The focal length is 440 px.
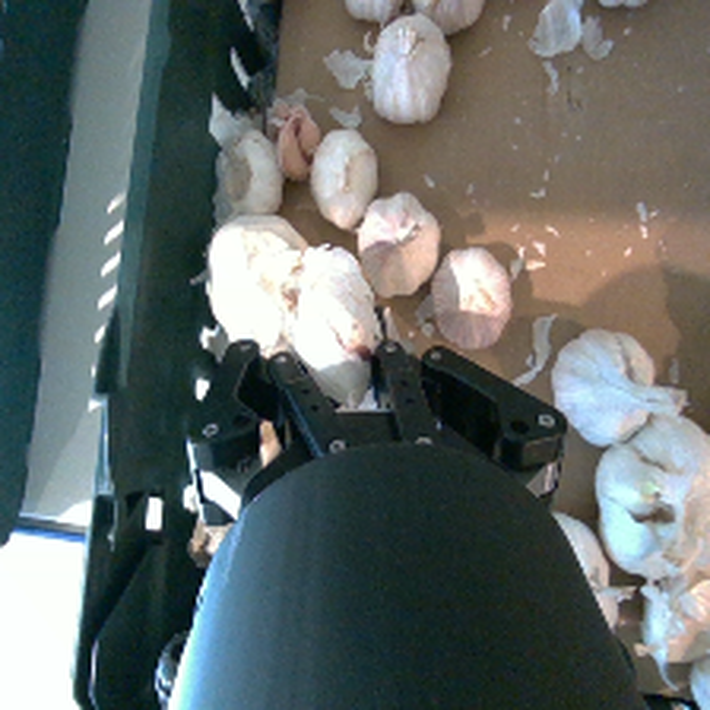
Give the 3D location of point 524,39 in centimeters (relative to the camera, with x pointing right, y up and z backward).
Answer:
(9.3, 12.5, -22.9)

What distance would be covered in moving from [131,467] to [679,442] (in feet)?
0.757

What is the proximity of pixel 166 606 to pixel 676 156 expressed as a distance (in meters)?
0.300

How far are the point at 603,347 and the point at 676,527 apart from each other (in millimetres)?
61

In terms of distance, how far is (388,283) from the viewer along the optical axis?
0.210 m

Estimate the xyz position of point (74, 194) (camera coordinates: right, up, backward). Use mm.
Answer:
(-246, 105, -382)

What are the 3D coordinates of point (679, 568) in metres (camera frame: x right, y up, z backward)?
(0.131, -0.065, -0.170)

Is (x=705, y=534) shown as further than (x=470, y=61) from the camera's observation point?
No

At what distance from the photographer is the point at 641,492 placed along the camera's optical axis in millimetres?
180

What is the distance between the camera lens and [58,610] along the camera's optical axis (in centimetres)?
35.0

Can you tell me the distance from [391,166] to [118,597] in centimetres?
20.2

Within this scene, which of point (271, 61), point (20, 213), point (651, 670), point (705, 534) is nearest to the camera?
point (705, 534)

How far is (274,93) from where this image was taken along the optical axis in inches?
9.88

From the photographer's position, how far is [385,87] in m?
0.216

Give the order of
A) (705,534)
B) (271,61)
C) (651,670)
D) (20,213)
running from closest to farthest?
(705,534) → (651,670) → (271,61) → (20,213)

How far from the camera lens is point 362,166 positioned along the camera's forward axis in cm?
21.7

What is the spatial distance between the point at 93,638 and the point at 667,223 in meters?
0.295

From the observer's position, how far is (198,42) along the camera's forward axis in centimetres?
21.5

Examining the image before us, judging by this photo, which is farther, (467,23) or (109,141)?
(109,141)

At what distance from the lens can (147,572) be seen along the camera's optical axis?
0.195 meters

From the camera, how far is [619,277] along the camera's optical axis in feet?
0.708

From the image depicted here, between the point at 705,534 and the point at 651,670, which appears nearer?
the point at 705,534

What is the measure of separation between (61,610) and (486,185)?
1.311ft
